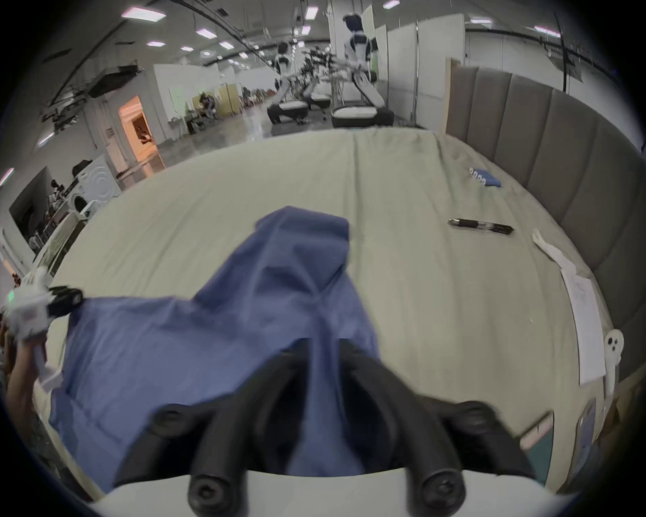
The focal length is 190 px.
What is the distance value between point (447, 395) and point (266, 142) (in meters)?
0.789

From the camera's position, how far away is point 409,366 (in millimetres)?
145

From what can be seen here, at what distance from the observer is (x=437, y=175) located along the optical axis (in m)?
0.362

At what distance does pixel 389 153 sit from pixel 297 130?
8.448ft

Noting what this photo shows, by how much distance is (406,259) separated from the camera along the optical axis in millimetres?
222

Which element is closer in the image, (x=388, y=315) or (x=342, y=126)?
(x=388, y=315)

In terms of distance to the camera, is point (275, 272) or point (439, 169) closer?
point (275, 272)

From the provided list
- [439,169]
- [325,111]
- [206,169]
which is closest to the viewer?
[439,169]

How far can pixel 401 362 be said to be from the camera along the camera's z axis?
0.486 feet

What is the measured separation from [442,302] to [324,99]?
189.31 inches

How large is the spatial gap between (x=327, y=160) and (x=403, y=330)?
1.333 feet

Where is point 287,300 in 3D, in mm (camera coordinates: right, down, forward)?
(-32, 38, 172)

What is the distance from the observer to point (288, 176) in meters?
0.386

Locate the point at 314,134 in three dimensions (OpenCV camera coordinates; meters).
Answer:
(-0.032, -0.451, 0.619)

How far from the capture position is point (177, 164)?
643 mm

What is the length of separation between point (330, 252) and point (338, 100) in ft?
14.666

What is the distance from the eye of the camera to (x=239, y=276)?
0.198 meters

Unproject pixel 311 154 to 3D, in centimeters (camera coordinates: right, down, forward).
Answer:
(-3.1, -27.0, 46.3)

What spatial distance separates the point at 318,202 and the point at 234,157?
426 mm

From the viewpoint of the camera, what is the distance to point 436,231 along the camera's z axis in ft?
0.813

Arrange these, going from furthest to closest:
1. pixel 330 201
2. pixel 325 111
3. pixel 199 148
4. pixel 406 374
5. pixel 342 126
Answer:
1. pixel 325 111
2. pixel 199 148
3. pixel 342 126
4. pixel 330 201
5. pixel 406 374

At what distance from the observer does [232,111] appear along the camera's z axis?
16.817 feet

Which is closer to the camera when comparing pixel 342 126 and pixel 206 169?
pixel 206 169
